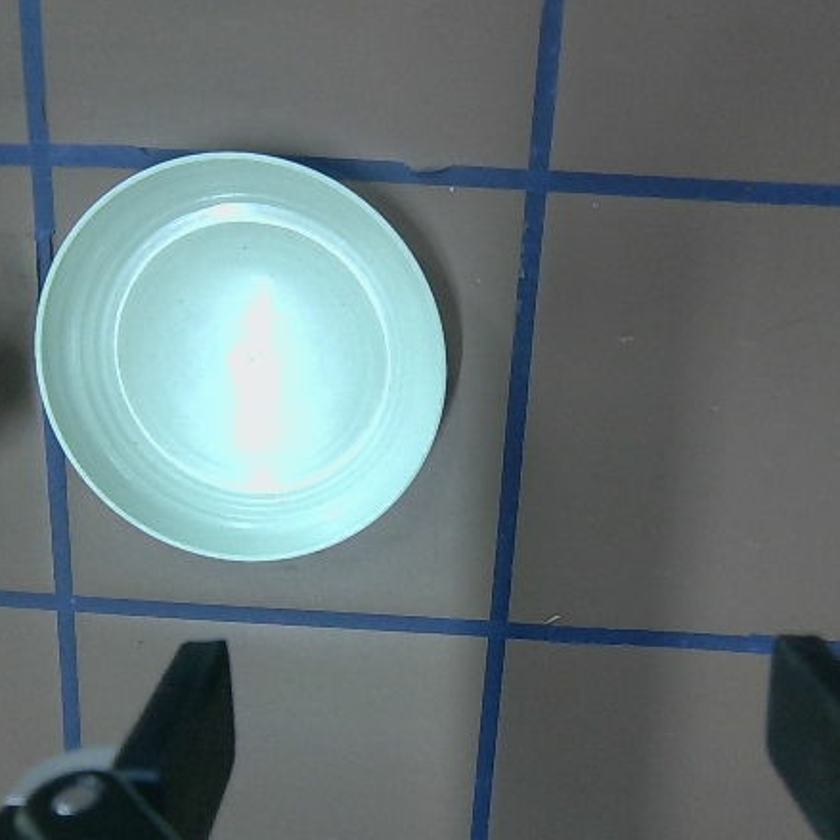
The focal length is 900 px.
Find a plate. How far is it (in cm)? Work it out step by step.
Location: (242, 341)
Edges: (37, 356), (444, 356)
Size in pixels = 444 − 37 = 407 px
Actual size ≈ 19.7 cm
Depth = focal length × actual size / size in pixels = 900 × 19.7 / 407 = 43.6 cm
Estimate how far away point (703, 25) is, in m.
0.407
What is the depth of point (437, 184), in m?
0.429
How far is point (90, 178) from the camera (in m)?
0.433
